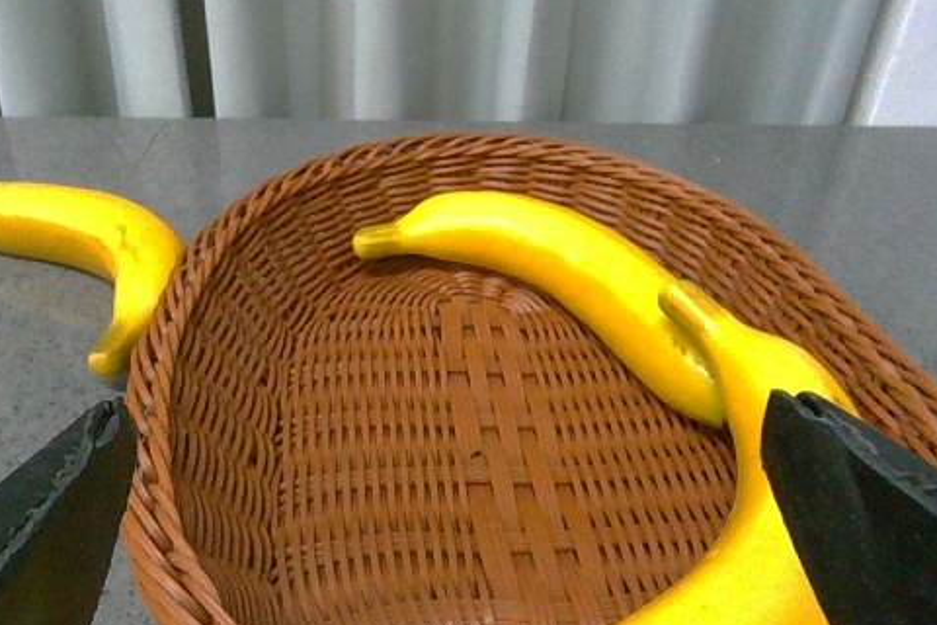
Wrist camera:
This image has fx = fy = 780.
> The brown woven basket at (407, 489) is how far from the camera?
~28.0 centimeters
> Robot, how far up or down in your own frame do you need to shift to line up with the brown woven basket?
down: 14.8 centimeters
